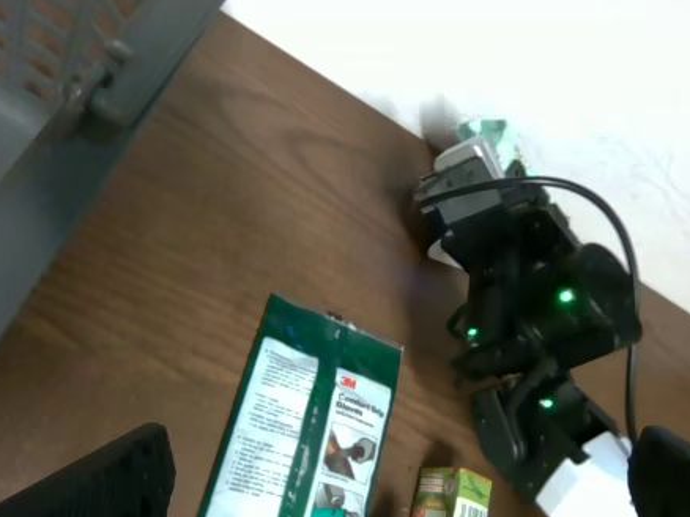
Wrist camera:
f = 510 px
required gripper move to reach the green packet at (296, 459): left by 0.08 metres, down by 0.23 metres, forward by 0.22 metres
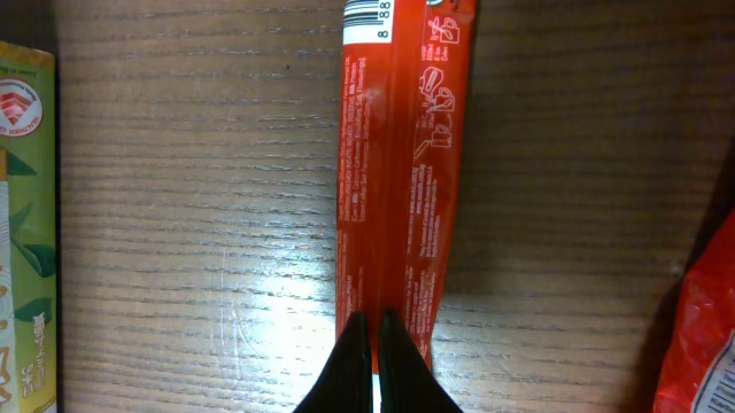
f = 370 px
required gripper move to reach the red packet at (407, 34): right by 0.01 metres, up by 0.07 metres, forward by 0.02 metres
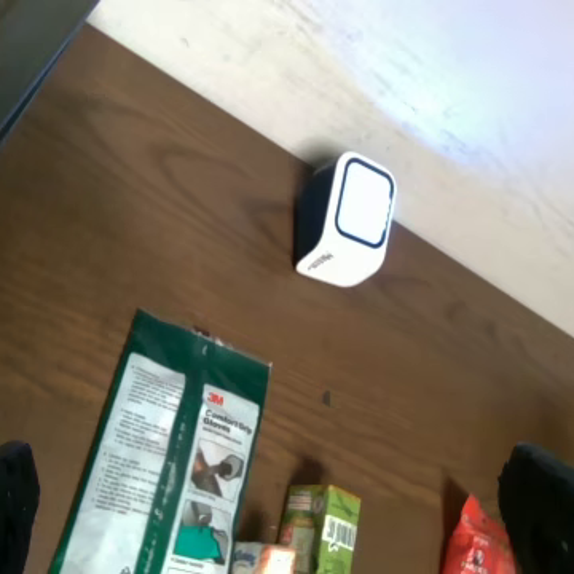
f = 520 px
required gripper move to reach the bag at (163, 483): left by 0.08 metres, down by 0.23 metres, forward by 0.22 metres
